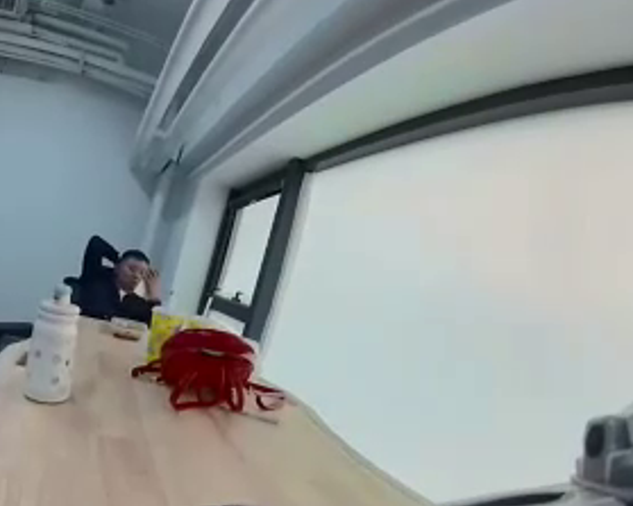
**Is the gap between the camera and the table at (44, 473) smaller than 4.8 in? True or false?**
False.

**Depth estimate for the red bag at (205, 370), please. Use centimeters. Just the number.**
61.4

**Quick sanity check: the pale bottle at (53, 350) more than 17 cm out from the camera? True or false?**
True.

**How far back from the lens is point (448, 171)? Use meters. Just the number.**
1.228

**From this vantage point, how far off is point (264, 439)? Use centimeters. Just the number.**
56.5

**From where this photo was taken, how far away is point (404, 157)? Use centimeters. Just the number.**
141.9

